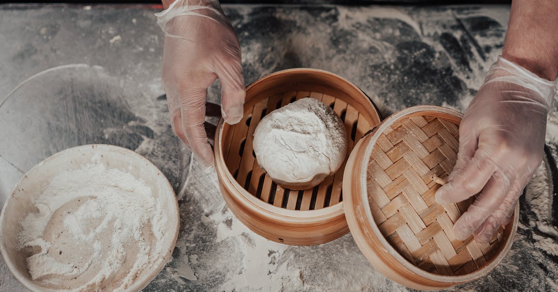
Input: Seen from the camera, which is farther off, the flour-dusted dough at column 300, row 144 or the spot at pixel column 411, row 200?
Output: flour-dusted dough at column 300, row 144
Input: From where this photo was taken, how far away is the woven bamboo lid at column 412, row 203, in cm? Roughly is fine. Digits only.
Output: 41
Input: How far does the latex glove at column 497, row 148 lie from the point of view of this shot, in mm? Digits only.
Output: 391
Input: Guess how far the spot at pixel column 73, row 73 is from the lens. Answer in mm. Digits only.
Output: 624
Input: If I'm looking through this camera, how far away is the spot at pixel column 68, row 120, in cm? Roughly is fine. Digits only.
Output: 59
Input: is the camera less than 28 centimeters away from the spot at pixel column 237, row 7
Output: no
